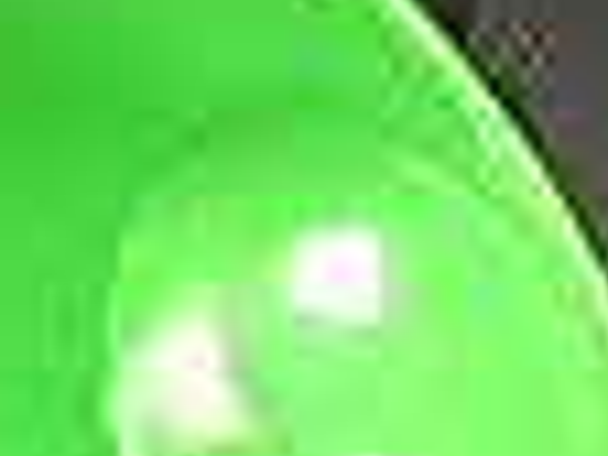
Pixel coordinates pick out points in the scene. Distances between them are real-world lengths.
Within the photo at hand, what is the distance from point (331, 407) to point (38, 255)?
6.3 centimetres

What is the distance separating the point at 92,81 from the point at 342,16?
61mm

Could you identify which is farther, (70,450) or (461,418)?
(70,450)

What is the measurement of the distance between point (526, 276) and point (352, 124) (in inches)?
1.51

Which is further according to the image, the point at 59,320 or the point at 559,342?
the point at 59,320

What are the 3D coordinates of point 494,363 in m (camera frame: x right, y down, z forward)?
(0.029, 0.021, 0.149)

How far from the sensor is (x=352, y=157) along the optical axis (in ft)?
0.537

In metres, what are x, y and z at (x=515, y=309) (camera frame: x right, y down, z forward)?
(0.032, 0.012, 0.146)

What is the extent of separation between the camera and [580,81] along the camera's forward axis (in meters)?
0.435

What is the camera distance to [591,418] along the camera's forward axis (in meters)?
0.134

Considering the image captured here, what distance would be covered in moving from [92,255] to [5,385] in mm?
29

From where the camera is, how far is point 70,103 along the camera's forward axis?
0.184 m

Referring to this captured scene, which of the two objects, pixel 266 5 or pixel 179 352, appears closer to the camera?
pixel 266 5

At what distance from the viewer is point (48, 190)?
0.626 feet

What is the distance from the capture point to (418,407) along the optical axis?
158 millimetres

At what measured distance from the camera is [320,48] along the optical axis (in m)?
0.149

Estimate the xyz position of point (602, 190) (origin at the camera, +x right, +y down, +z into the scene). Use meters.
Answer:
(0.130, -0.017, 0.415)

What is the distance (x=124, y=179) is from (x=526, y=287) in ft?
0.266

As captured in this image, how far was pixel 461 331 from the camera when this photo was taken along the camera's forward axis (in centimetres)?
15.3

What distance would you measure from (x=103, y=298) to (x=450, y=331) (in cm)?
7.1

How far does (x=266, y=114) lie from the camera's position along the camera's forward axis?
172mm
